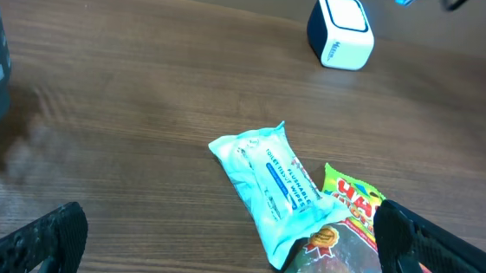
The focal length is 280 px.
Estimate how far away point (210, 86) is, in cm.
38.2
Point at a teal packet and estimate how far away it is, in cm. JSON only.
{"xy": [292, 209], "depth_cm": 22.0}
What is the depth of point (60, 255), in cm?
8.1
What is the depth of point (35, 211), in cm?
21.8
